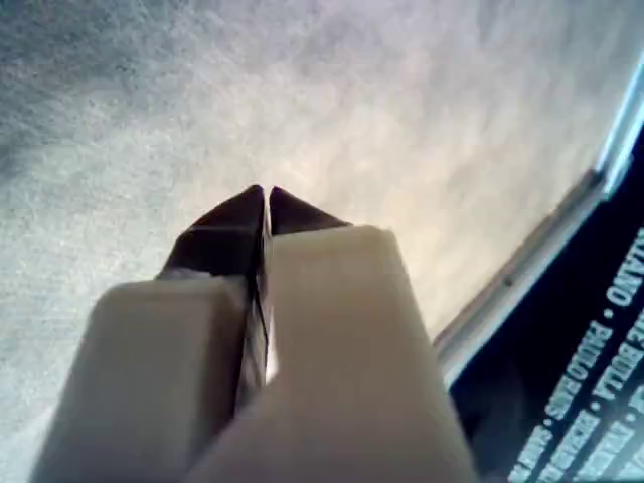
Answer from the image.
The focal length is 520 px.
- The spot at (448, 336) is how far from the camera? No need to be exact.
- Looks like 35 cm.
